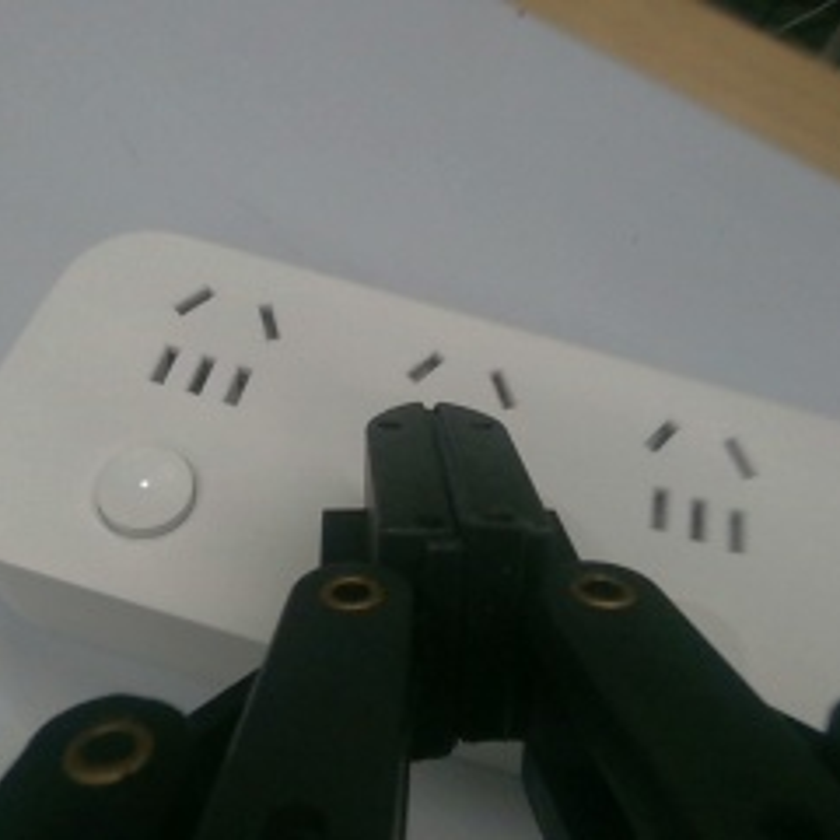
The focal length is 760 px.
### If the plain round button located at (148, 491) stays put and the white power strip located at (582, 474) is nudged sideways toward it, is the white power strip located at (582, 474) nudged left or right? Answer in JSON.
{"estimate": "left"}

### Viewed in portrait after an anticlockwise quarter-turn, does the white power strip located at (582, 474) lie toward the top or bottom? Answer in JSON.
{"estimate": "top"}

